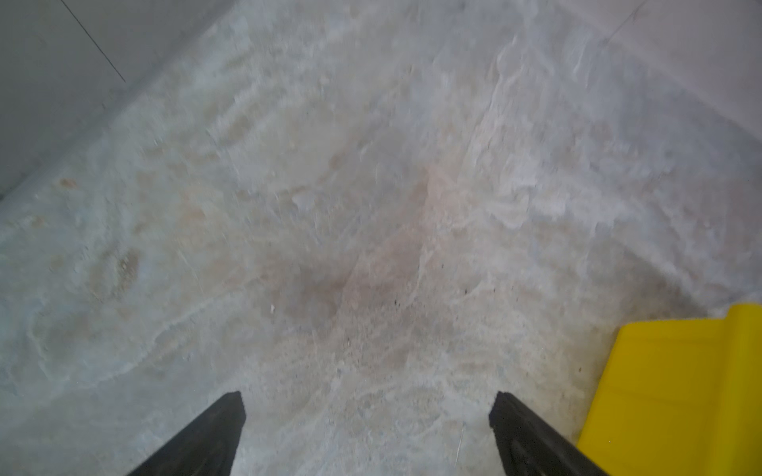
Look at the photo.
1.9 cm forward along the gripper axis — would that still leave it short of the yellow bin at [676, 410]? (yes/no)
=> Yes
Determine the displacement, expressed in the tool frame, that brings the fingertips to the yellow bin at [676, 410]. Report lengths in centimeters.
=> 17.8 cm to the right, then 6.1 cm down, then 3.5 cm forward
